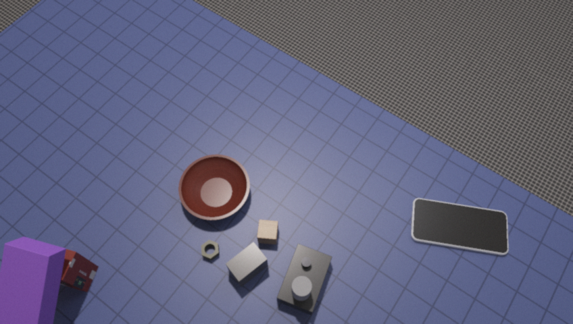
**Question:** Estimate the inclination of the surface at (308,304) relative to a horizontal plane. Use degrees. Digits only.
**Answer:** 0

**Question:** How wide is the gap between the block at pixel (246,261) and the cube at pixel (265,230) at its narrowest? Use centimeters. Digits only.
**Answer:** 1.2

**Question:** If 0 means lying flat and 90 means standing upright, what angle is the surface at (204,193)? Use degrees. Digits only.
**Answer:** 1

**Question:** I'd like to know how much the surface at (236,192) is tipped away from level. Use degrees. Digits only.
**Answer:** 35

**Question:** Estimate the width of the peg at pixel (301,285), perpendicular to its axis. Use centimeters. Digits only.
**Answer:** 2.7

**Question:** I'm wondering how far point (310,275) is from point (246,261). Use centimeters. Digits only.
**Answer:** 9.5

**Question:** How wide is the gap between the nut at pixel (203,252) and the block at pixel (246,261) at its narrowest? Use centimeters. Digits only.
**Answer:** 2.8

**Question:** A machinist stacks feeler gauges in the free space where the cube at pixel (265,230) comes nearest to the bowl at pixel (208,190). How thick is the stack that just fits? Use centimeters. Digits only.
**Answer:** 3.5

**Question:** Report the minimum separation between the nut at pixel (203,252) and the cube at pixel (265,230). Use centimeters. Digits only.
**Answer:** 6.1

